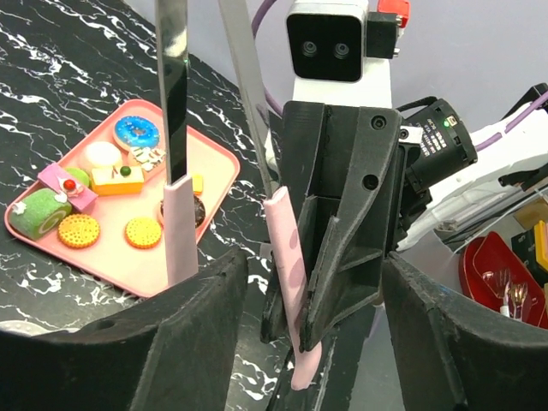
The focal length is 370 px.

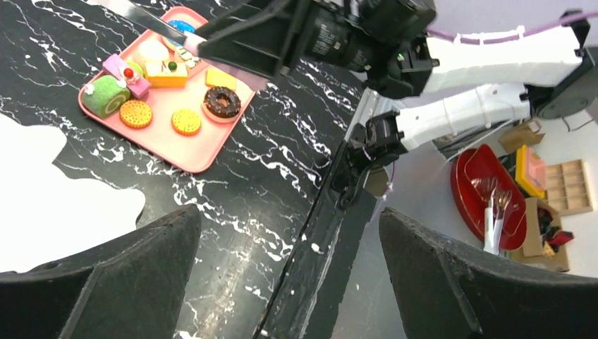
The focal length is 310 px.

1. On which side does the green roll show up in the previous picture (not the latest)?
Left.
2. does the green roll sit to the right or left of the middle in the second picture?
Left.
